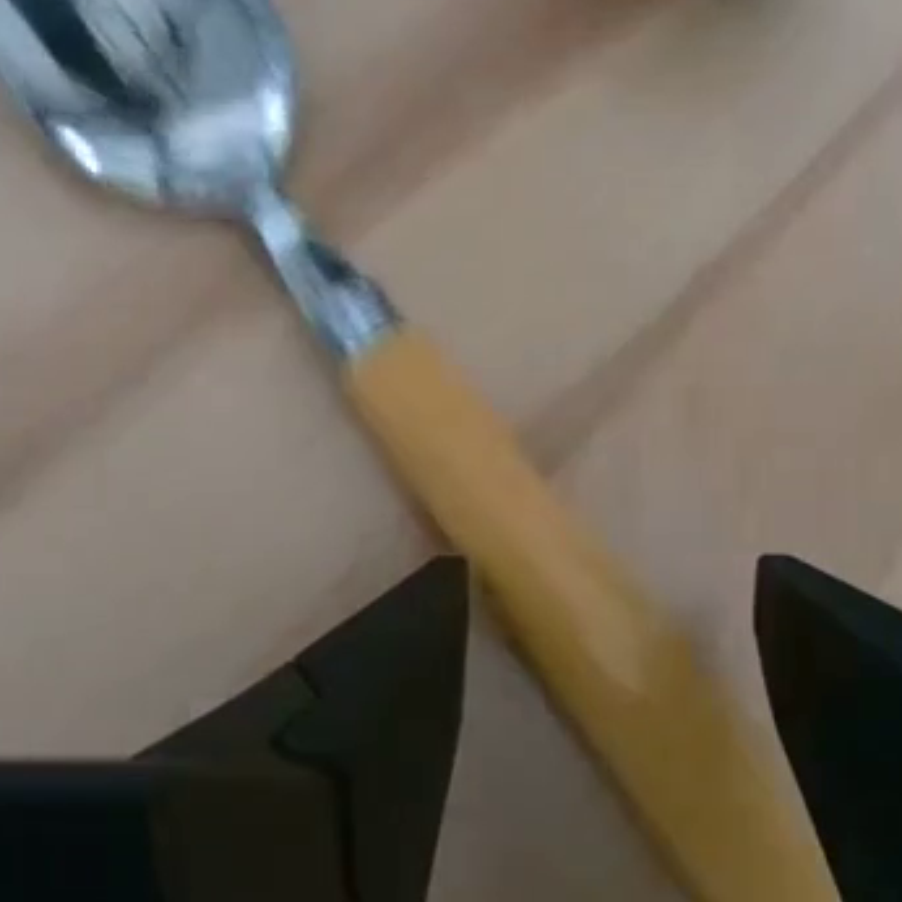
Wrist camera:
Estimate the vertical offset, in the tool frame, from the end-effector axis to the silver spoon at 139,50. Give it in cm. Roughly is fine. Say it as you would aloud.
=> Up seven centimetres.
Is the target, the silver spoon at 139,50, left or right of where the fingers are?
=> Left.
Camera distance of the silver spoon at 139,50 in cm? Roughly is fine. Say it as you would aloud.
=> Thirteen centimetres.
